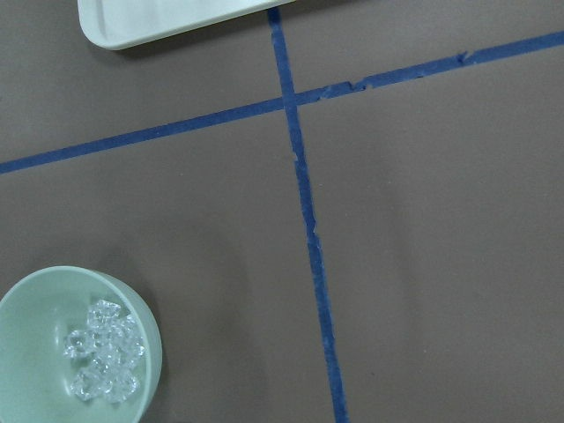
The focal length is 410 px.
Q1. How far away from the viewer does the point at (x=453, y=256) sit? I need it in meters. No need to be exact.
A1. approximately 0.29 m

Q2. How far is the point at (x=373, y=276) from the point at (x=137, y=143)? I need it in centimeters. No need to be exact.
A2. approximately 22 cm

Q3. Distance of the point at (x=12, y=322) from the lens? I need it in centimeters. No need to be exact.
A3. approximately 31 cm

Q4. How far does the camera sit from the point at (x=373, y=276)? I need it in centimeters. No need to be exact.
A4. approximately 30 cm

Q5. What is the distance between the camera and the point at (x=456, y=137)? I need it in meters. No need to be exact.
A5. approximately 0.30 m

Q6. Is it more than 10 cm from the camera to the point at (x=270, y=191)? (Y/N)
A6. Y

